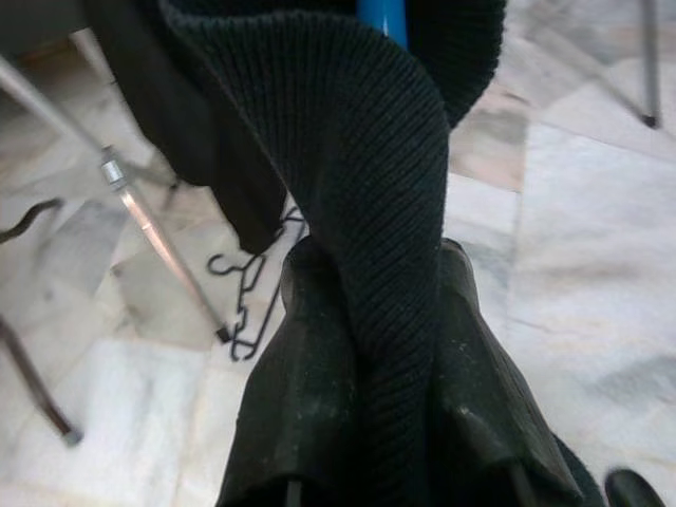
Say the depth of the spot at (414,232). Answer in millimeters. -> It's 59 millimeters away.
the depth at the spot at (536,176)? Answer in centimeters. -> The depth is 90.5 centimeters.
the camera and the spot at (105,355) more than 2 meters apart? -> No
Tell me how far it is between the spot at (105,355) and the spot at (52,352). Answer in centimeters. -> Roughly 11.4 centimeters.
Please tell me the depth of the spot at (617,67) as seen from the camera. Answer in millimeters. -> The camera is 1032 millimeters from the spot at (617,67).
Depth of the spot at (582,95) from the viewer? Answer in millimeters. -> I'd say 997 millimeters.
